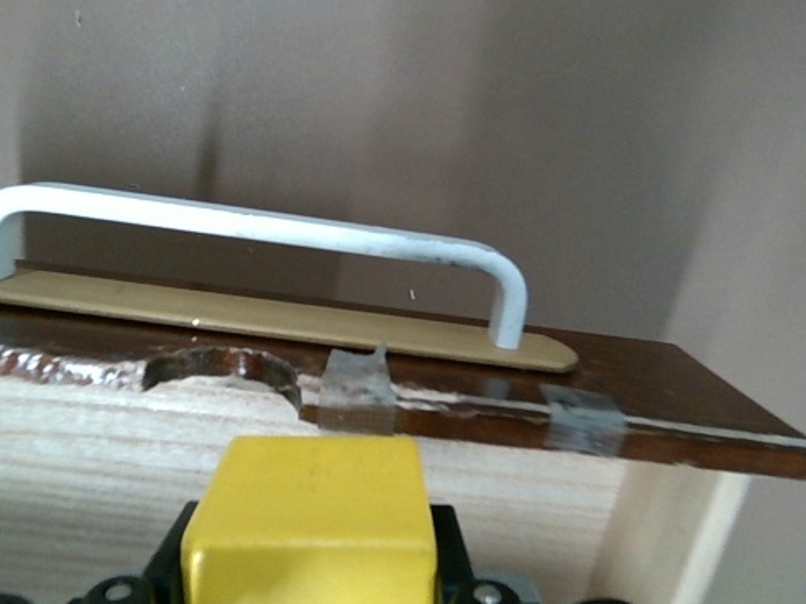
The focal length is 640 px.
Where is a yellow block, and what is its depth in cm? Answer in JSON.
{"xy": [309, 560], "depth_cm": 12.8}
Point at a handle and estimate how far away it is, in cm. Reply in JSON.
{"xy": [248, 232], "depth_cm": 18.7}
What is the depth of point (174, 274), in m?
0.348
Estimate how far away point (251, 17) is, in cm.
30.5
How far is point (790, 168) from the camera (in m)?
0.335
